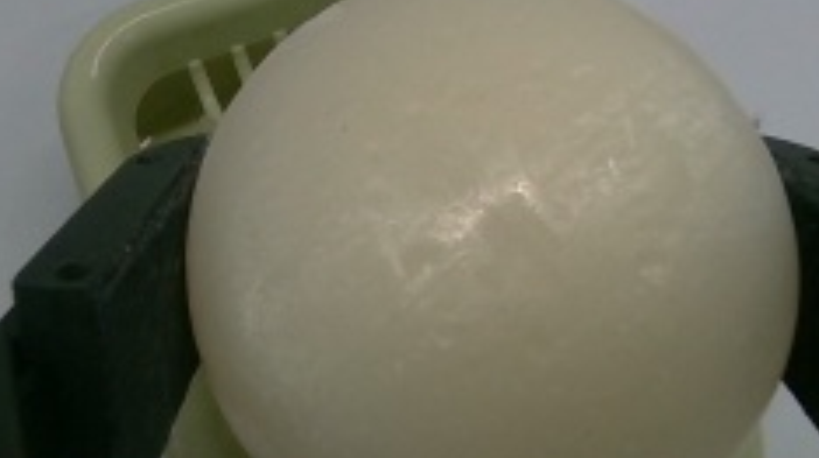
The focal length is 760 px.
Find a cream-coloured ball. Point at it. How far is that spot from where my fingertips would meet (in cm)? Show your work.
Where the fingertips would meet: pixel (457, 190), depth ≈ 11.4 cm
Cream-coloured ball: pixel (491, 270), depth ≈ 6.8 cm
Forward = object depth − fingertip depth = 6.8 − 11.4 = -4.6 cm
Right of the fingertips ≈ -0.1 cm
Down from the fingertips ≈ 0.4 cm
Distance = √(forward² + right² + down²) = √((-4.6)² + (-0.1)² + 0.4²) = 4.6 cm
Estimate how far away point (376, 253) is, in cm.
6.9
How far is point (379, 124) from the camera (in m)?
0.07
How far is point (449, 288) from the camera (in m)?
0.07
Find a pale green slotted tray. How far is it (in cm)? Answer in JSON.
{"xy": [166, 57], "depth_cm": 14.2}
